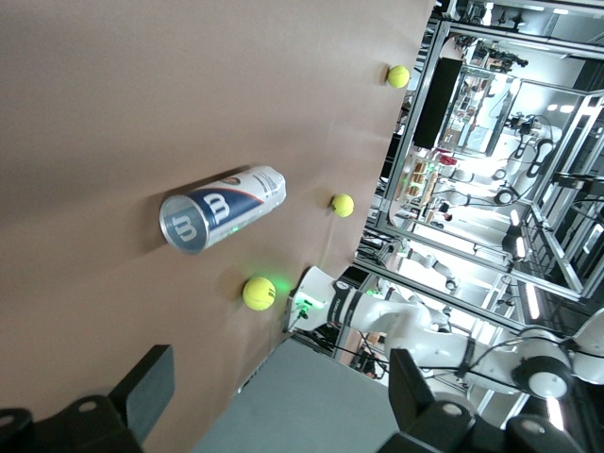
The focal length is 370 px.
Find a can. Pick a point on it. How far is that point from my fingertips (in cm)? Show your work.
Where the fingertips would meet: at (282, 368), depth ≈ 16.4 cm
Can: at (198, 219), depth ≈ 43.6 cm
Ahead = object depth − fingertip depth = 43.6 − 16.4 = 27.2 cm
Right of the fingertips ≈ -11.7 cm
Down from the fingertips ≈ -7.5 cm
Total distance = √(ahead² + right² + down²) = √(27.2² + (-11.7)² + (-7.5)²) = 30.5 cm
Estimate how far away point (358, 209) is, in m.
1.50
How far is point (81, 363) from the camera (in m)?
0.42
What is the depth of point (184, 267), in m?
0.54
